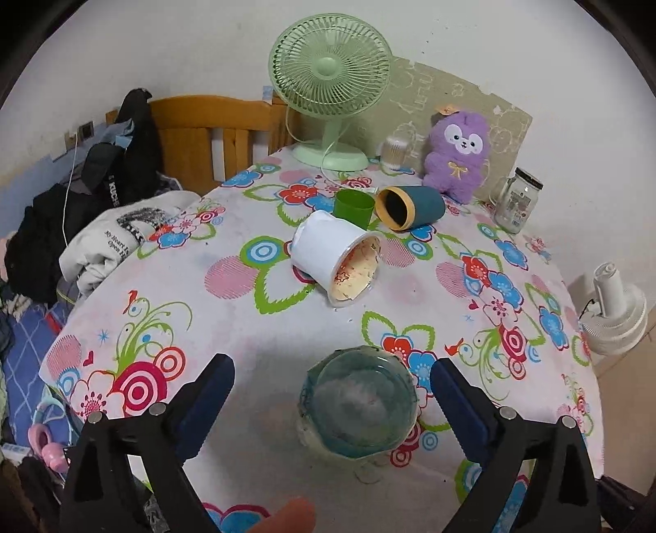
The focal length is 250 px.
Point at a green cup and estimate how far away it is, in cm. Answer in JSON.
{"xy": [354, 208], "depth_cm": 29.2}
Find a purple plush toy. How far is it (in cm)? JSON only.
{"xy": [458, 139], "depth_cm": 42.3}
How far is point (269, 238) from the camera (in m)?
0.298
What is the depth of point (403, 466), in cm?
14.7
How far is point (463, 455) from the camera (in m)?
0.153
